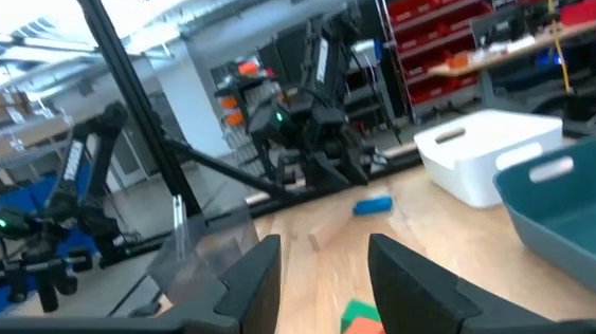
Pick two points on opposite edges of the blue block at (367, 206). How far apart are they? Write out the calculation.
Real span: about 6.8 cm
Edge pixels: (352, 210), (392, 202)
Span in pixels = sqrt((392 - 352)^2 + (210 - 202)^2) = 41 px
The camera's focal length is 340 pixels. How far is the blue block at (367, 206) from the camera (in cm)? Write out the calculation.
Distance = focal length * real span / span in pixels = 340 * 6.8 / 41 = 56.4 cm
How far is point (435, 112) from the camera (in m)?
3.80
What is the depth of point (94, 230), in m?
0.79
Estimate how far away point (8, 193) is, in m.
2.63
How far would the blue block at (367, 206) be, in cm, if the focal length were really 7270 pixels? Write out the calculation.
Distance = focal length * real span / span in pixels = 7270 * 6.8 / 41 = 1205.8 cm
